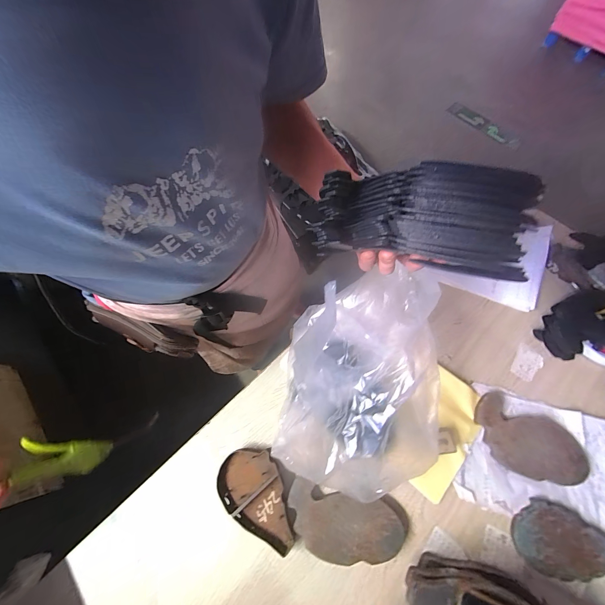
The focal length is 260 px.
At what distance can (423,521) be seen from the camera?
0.431m

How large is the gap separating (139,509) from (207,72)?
0.630m

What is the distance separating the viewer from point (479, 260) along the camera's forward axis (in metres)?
0.199

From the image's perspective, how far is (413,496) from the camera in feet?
1.460

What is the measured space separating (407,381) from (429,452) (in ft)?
0.442

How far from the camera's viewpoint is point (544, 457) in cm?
43.7

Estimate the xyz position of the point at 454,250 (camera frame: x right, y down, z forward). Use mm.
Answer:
(121, -41, 206)

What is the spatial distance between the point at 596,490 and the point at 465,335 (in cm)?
31.3

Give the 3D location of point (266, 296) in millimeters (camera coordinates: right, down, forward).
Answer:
(-66, -11, 485)

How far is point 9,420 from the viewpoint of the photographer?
804mm

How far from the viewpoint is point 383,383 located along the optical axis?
293 mm

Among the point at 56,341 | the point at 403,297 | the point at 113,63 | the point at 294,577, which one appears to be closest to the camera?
the point at 113,63

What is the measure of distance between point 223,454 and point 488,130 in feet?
8.190

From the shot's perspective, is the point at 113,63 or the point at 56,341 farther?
the point at 56,341

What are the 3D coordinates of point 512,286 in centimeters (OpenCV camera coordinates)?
(44.5, -3.2, 54.9)

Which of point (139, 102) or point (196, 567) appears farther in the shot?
point (196, 567)

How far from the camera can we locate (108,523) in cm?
44.3

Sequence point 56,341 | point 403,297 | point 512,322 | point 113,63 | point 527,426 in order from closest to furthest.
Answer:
point 113,63 → point 403,297 → point 527,426 → point 512,322 → point 56,341

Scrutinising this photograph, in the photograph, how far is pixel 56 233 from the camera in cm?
18.9

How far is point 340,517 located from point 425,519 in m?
0.146

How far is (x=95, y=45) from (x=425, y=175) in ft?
0.760

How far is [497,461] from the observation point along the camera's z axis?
447 mm

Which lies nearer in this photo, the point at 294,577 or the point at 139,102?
the point at 139,102
